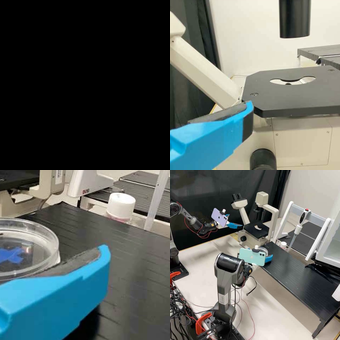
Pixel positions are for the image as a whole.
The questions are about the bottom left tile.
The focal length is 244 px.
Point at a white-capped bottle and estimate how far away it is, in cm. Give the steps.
Pixel: (121, 205)
Opposite edges: (116, 220), (124, 193)
Size in pixels = sqrt((124 - 116)**2 + (220 - 193)**2) = 28 px
Real size ~ 4.1 cm
Depth = focal length * real size / size in pixels = 244 * 4.1 / 28 = 35.7 cm
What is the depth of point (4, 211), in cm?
40.5
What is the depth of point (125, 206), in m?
0.35
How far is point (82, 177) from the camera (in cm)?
40.0
